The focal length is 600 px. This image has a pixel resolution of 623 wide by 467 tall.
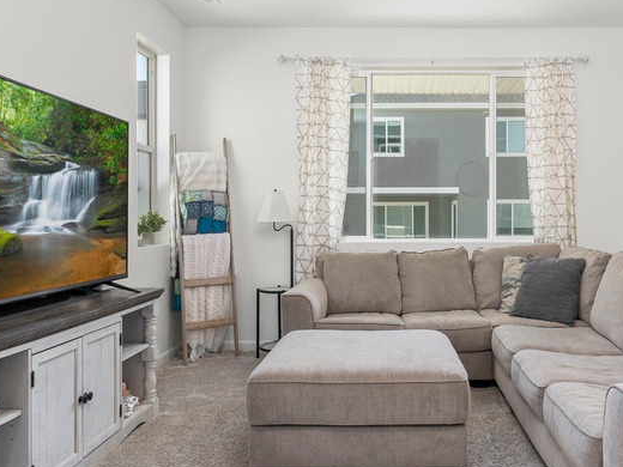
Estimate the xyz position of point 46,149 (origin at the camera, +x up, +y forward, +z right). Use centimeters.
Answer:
(35, 265, -108)

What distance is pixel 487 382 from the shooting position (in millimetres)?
3885

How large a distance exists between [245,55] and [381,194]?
5.43ft

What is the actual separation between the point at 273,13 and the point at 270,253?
195cm

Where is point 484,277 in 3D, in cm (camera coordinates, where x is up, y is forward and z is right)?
(-33, 436, 131)

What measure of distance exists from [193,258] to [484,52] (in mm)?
2966

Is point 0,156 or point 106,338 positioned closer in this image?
point 0,156

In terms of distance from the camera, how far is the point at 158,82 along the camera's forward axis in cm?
494

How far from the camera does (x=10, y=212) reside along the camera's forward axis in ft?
7.91

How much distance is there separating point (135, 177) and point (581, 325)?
315cm

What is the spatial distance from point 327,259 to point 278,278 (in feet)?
2.56

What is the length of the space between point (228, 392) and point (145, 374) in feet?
2.09

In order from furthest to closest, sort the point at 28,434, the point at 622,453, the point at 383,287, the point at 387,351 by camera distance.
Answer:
the point at 383,287
the point at 387,351
the point at 28,434
the point at 622,453

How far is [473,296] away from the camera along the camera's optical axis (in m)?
4.32

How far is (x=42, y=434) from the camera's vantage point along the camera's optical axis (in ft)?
7.86

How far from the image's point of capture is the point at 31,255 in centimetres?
256

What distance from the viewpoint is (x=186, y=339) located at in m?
4.75

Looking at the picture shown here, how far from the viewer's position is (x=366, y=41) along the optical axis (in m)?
5.06

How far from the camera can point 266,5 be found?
458 cm

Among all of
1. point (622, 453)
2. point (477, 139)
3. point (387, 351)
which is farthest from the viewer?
point (477, 139)

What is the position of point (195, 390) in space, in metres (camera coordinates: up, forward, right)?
(-1.00, 3.95, -0.71)

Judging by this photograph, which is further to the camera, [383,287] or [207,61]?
[207,61]

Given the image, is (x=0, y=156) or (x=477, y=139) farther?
(x=477, y=139)
